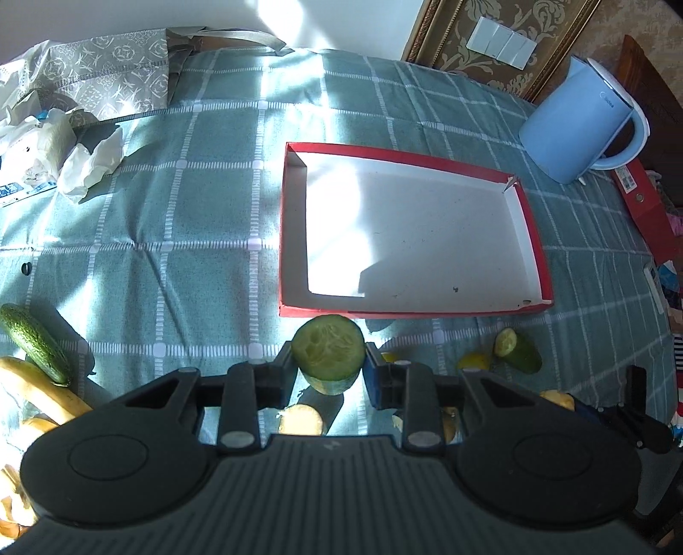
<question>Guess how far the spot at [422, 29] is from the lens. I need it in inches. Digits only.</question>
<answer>18.5</answer>
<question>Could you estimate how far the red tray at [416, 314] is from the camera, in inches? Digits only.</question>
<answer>10.7</answer>
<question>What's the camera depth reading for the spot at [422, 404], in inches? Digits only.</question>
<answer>2.9</answer>
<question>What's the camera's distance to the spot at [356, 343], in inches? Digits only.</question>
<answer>5.3</answer>
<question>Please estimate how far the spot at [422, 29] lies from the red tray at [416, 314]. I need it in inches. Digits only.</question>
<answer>21.8</answer>
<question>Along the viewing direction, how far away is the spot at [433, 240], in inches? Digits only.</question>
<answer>13.6</answer>
